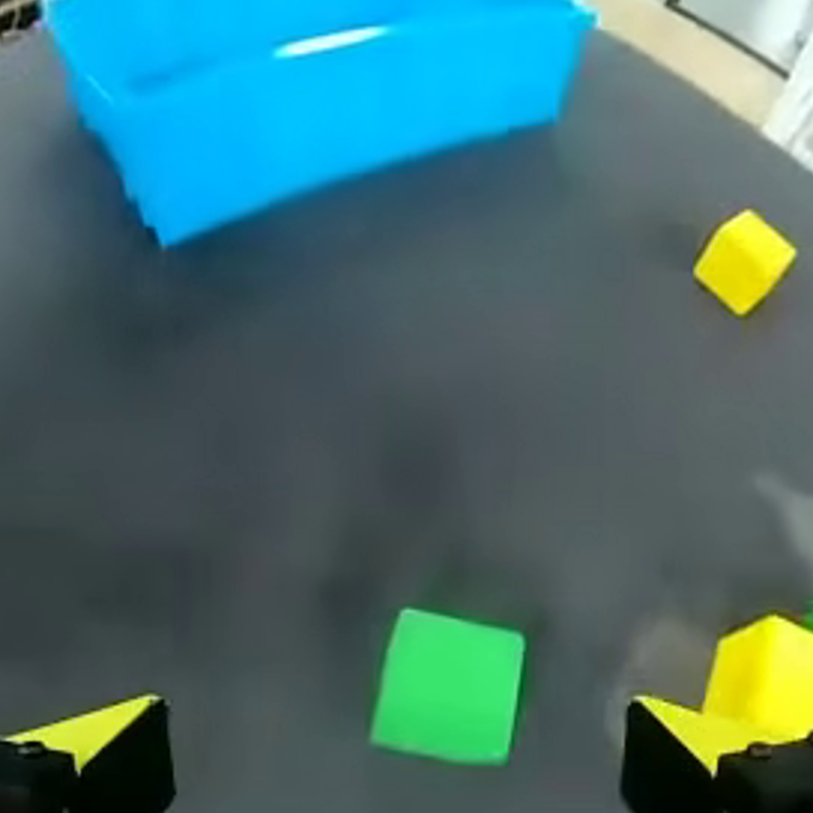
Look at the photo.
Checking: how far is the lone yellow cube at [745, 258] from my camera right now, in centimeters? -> Depth: 21.8 centimeters.
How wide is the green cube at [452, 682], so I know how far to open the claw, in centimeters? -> Around 3.0 centimeters across.
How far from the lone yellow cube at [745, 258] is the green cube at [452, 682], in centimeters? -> Roughly 20.2 centimeters in a straight line.
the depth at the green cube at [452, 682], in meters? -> Its depth is about 0.129 meters.
